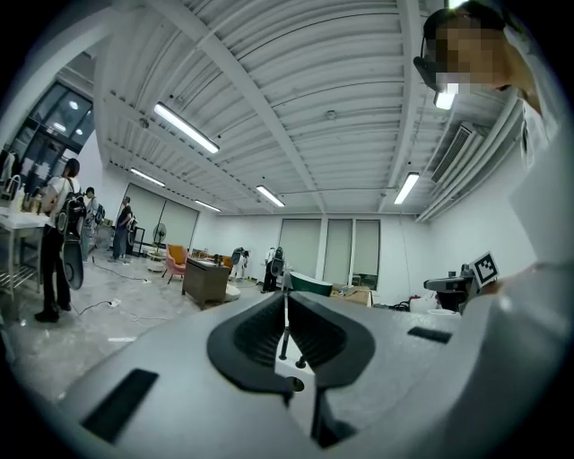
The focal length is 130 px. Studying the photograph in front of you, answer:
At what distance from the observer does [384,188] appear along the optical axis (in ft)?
8.084

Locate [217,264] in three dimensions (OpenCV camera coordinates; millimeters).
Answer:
(-1311, 691, 2334)

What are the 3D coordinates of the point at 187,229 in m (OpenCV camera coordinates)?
(-4.521, 0.072, 5.351)

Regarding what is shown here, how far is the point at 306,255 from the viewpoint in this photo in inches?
184.53

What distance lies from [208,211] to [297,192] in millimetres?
5380

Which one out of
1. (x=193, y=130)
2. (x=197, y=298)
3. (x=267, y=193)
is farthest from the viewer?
(x=267, y=193)

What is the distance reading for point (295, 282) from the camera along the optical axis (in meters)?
3.800

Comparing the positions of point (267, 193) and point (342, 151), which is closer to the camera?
point (342, 151)

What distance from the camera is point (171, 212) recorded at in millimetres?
4698

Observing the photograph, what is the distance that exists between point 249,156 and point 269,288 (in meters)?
3.418

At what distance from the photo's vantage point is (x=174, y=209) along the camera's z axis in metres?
4.788

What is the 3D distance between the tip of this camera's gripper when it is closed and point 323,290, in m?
3.783

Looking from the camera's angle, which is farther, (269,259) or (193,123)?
(269,259)

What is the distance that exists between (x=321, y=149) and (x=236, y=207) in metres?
4.700

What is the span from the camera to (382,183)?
263.5 centimetres

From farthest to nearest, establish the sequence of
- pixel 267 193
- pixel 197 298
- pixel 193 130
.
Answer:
pixel 267 193 → pixel 197 298 → pixel 193 130

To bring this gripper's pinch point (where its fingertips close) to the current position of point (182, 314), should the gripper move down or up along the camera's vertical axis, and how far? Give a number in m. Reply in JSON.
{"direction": "down", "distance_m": 1.224}

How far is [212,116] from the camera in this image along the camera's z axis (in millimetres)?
1562

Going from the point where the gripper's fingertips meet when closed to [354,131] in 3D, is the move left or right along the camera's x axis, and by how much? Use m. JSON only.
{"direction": "right", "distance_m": 0.977}

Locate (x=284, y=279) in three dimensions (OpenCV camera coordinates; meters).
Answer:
(-0.075, 1.680, 4.199)

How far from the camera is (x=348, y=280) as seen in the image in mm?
3766

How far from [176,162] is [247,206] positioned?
3193 millimetres

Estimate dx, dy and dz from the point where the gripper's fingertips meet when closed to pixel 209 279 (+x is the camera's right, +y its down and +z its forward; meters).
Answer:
(-1.280, 0.797, 1.845)

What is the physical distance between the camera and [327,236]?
449.1 centimetres

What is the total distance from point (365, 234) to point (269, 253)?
10.123ft

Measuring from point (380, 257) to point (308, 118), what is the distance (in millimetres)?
4081
